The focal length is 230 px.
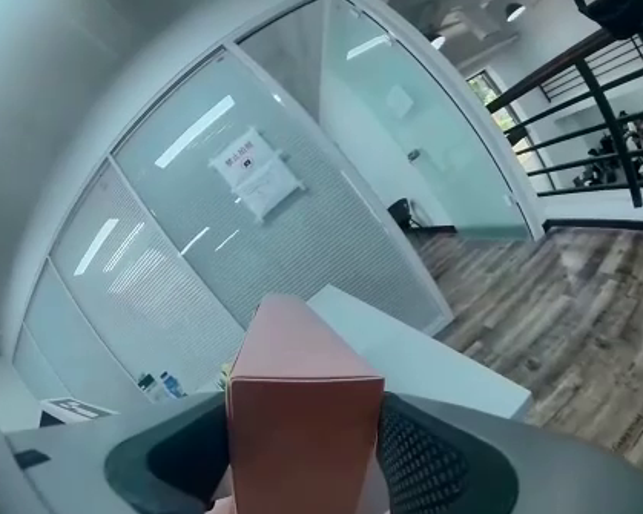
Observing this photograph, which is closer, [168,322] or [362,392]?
[362,392]

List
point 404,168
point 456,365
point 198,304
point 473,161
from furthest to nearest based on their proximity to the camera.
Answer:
point 404,168
point 473,161
point 198,304
point 456,365

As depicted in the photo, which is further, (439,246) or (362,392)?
(439,246)

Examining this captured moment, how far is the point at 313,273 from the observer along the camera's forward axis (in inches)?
54.42

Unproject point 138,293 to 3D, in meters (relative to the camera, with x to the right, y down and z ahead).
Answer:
(-1.269, 0.233, 1.321)

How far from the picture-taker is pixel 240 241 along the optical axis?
1.339 metres

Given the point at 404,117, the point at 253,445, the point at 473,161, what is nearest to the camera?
the point at 253,445

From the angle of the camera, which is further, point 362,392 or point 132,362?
point 132,362

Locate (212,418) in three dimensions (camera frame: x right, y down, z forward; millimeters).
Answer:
(-37, 55, 63)

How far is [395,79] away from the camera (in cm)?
162.3

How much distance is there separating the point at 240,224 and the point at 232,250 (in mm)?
165

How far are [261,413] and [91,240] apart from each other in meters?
2.093

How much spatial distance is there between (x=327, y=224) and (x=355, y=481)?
132.1 centimetres

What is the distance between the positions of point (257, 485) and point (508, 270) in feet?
6.084

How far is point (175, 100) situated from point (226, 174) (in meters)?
0.687

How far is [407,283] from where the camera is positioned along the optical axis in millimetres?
1419

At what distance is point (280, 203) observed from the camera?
1.334 metres

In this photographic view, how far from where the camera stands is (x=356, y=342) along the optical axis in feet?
1.535

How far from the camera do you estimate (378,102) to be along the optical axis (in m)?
2.032

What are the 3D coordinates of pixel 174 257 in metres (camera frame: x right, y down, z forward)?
(-0.936, -0.016, 1.313)

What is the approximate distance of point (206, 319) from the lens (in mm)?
1352

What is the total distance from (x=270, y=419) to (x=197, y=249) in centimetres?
146.8

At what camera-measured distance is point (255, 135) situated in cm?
127.6
